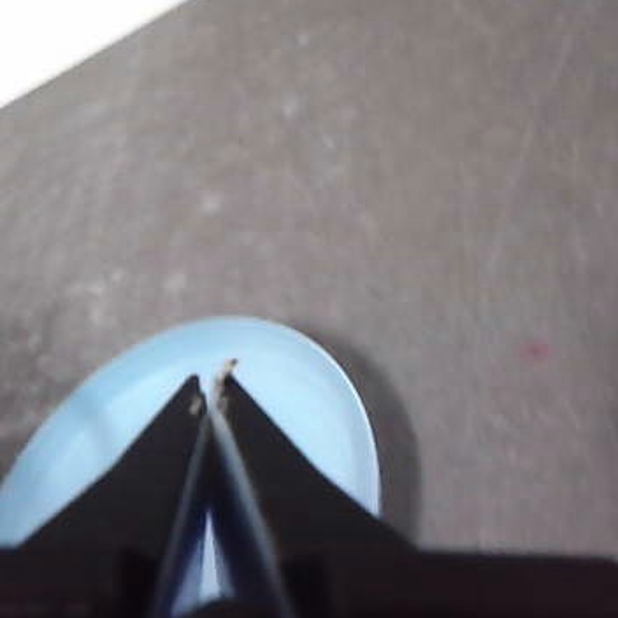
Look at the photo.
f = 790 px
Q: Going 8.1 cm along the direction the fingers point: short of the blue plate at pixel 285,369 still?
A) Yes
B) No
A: A)
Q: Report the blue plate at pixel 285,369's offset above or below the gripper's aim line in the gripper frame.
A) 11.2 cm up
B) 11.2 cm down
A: B)
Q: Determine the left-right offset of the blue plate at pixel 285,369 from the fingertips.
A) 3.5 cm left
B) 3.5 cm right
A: B)
